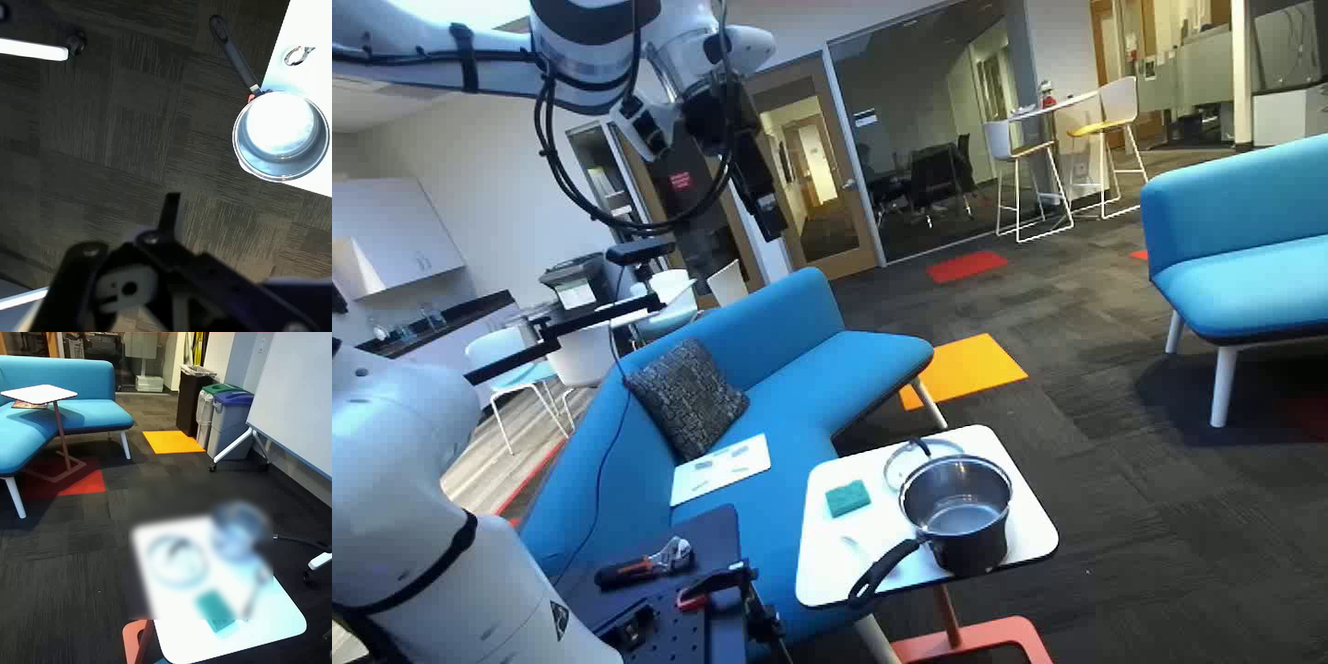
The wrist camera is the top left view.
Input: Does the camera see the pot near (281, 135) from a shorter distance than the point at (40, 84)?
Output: yes
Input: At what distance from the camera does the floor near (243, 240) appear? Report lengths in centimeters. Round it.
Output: Its depth is about 162 centimeters.
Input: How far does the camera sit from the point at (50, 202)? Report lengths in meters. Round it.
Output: The point at (50, 202) sits about 1.81 meters away.
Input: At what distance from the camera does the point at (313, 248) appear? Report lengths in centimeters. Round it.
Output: 154 centimeters from the camera.
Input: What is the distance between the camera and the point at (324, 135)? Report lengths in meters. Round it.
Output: It's about 0.59 meters away.
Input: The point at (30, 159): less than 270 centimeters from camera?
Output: yes
